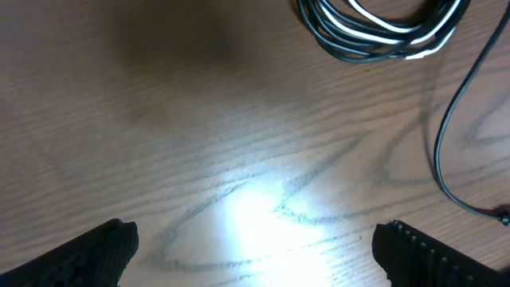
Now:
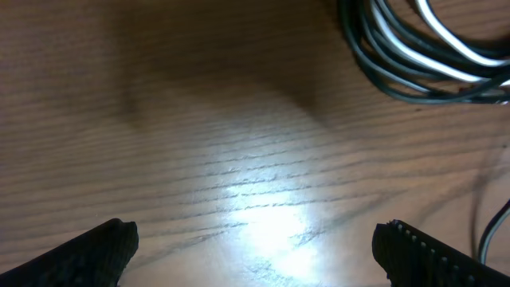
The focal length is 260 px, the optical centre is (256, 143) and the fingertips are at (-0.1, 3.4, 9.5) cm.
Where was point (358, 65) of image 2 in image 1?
[320, 45]
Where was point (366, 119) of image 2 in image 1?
[333, 81]
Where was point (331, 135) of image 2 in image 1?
[311, 97]
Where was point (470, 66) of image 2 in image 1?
[390, 34]
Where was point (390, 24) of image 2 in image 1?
[334, 15]
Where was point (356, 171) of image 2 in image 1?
[334, 120]
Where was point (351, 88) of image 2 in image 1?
[319, 61]
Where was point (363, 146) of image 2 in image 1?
[335, 101]
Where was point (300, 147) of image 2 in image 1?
[291, 109]
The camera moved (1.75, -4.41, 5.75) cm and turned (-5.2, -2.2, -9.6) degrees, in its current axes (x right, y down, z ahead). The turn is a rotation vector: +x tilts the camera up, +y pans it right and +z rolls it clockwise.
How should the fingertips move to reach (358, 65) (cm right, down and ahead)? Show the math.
Same point in image 1: (320, 45)
Lens distortion: small
Without the rotation = (320, 45) rotated by (5.2, 2.2, 9.6) degrees = (352, 30)
Disparity in y = 30 - 65 = -35 px
Pixels from centre = 30 - 143 = -113 px
Depth = (focal length * move down - pixels from centre * move ahead) / disparity = (260 * (-4.41) - (-113) * 5.75) / (-35) = (-1146.6 - (-649.75)) / (-35) = -496.85 / (-35) = 14.2 cm
Right of the camera = (x - centre x) * depth / focal length = (358 - 256) * 14.2 / 260 = 5.6 cm
Down from the camera = (y - centre y) * depth / focal length = (65 - 143) * 14.2 / 260 = -4.3 cm
Offset = (right, down, depth) - fingertips = (5.6, -4.3, 14.2) - (-0.1, 3.4, 9.5) = (5.7, -7.7, 4.7) cm
Between the fingers? no
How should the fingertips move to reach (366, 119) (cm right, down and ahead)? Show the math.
Same point in image 1: (333, 81)
Lens distortion: small
Without the rotation = (333, 81) rotated by (5.2, 2.2, 9.6) degrees = (358, 70)
Disparity in y = 70 - 119 = -49 px
Pixels from centre = 70 - 143 = -73 px
Depth = (focal length * move down - pixels from centre * move ahead) / disparity = (260 * (-4.41) - (-73) * 5.75) / (-49) = (-1146.6 - (-419.75)) / (-49) = -726.85 / (-49) = 14.8 cm
Right of the camera = (x - centre x) * depth / focal length = (366 - 256) * 14.8 / 260 = 6.3 cm
Down from the camera = (y - centre y) * depth / focal length = (119 - 143) * 14.8 / 260 = -1.4 cm
Offset = (right, down, depth) - fingertips = (6.3, -1.4, 14.8) - (-0.1, 3.4, 9.5) = (6.4, -4.8, 5.3) cm
Between the fingers? no
